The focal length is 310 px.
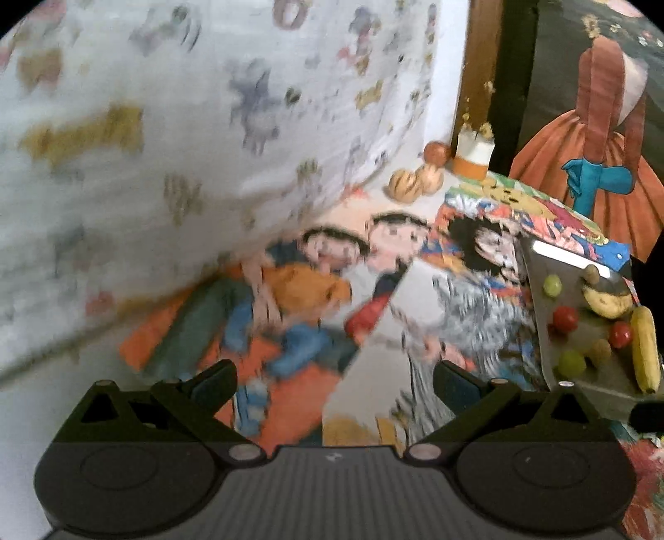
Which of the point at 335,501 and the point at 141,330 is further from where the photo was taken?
the point at 141,330

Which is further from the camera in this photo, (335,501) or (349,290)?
(349,290)

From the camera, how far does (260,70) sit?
0.174 meters

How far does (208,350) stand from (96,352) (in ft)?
0.296

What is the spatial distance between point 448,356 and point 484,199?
0.416 m

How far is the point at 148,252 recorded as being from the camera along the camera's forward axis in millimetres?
173

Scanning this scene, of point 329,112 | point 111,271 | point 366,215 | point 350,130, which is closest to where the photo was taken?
point 111,271

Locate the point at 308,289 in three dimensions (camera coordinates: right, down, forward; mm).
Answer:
(-23, 2, 273)

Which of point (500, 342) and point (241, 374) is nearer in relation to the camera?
point (241, 374)

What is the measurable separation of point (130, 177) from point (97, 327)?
0.102 metres

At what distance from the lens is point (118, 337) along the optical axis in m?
0.188

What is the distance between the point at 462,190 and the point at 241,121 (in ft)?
1.553

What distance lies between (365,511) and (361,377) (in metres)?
0.162

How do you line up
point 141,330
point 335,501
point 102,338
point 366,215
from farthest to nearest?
point 366,215, point 141,330, point 102,338, point 335,501

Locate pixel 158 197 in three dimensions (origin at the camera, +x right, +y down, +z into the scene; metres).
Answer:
(-0.107, -0.055, 0.161)

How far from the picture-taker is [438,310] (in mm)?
265

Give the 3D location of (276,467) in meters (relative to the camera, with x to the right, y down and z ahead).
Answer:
(-0.012, 0.036, 0.054)

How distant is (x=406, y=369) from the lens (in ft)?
0.696

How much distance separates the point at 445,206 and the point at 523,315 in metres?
0.252

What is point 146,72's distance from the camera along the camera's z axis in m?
0.112

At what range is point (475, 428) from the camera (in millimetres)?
66

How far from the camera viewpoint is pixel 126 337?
19.5cm

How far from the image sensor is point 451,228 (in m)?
0.401
